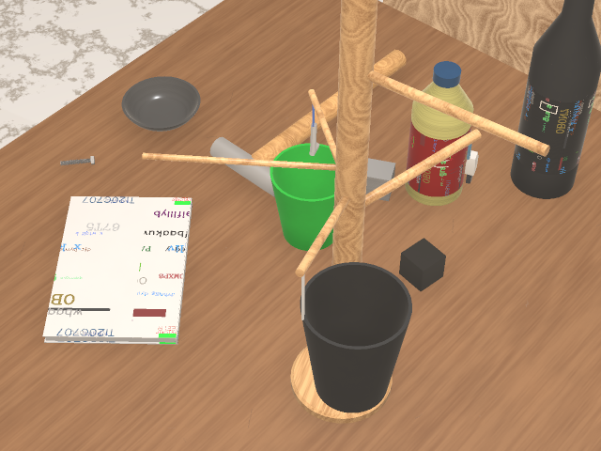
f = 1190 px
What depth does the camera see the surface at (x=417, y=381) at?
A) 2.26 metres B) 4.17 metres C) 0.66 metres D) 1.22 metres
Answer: D) 1.22 metres
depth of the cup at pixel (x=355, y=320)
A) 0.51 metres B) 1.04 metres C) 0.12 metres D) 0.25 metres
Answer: B) 1.04 metres
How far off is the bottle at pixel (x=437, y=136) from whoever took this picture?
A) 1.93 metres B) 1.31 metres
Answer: B) 1.31 metres
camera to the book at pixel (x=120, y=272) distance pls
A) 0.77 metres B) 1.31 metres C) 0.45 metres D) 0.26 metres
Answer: B) 1.31 metres
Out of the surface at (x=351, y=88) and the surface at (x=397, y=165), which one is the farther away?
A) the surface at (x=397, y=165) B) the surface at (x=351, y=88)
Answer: A) the surface at (x=397, y=165)
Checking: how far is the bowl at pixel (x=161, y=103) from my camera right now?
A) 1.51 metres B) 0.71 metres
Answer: A) 1.51 metres
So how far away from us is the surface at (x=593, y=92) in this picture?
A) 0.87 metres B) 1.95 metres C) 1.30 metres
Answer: C) 1.30 metres
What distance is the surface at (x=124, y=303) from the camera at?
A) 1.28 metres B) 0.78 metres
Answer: A) 1.28 metres
